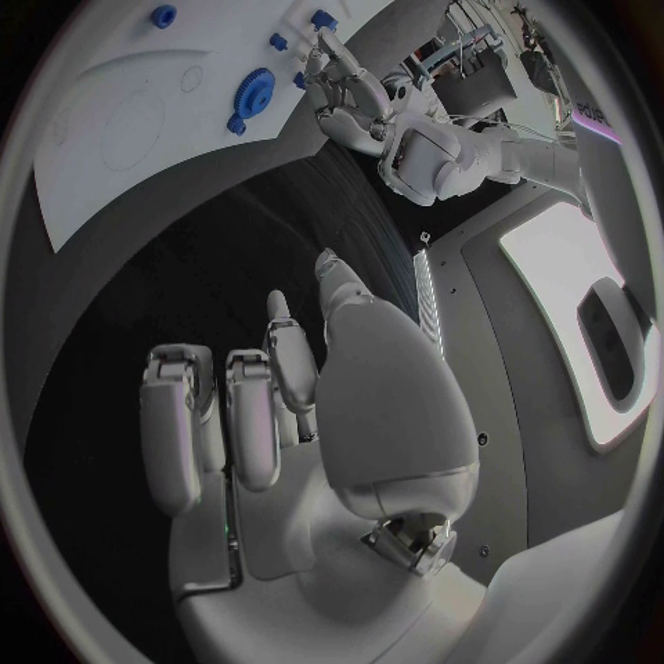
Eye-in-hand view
Is the spot at pixel <476, 335> located more distant from the camera compared to the spot at pixel <205, 150>? yes
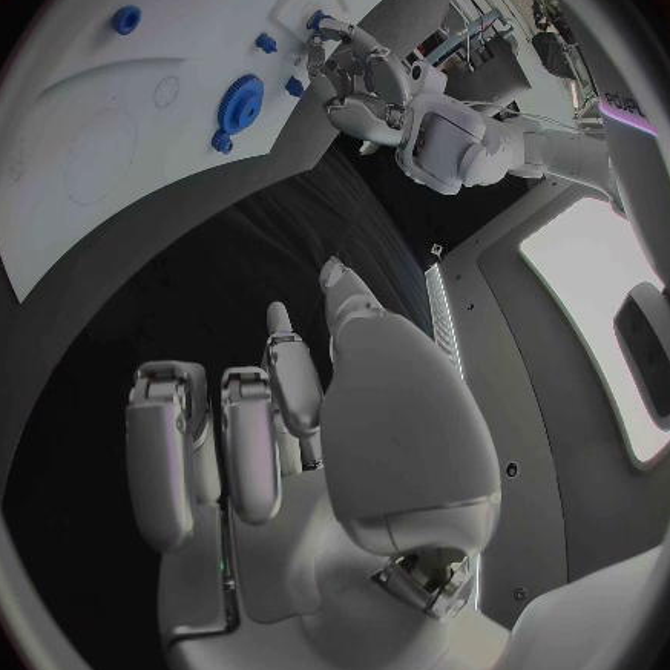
Is the spot at pixel <310, 141> located more distant from the camera compared to the spot at pixel <506, 313>? no
